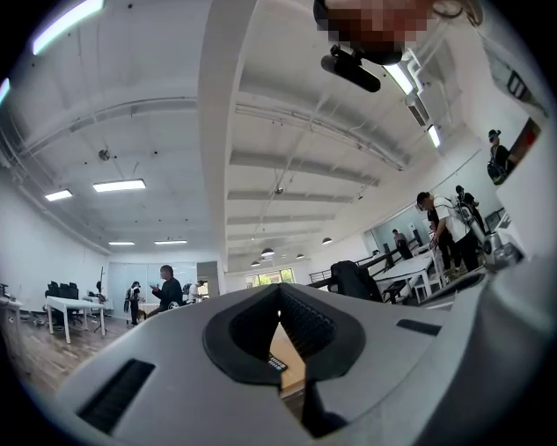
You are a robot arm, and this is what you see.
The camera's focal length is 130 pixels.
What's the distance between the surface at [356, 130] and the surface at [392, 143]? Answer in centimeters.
173.4cm.
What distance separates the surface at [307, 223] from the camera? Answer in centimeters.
685.1cm.
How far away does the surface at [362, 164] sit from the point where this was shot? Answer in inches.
148.2in.
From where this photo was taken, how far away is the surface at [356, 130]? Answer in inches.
89.9in.
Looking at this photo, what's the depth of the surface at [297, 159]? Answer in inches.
124.4in.
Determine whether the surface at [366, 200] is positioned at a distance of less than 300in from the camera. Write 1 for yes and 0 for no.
1
